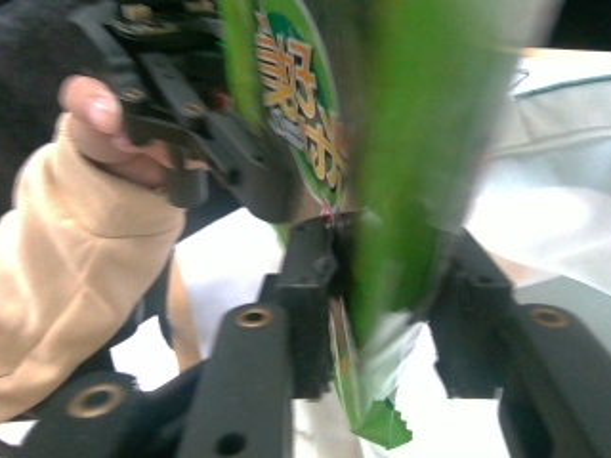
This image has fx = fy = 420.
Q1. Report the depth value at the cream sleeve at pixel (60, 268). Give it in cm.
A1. Around 27.7 centimetres.

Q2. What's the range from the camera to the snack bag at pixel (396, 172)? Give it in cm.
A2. Around 6.1 centimetres.

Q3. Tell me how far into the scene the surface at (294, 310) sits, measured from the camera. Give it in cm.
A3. Around 7.7 centimetres.

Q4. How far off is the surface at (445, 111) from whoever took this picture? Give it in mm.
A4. Around 55 millimetres.

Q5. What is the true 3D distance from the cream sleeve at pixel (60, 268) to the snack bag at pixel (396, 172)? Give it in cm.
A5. Around 27.6 centimetres.

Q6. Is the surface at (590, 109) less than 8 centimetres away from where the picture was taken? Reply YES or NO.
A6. NO.

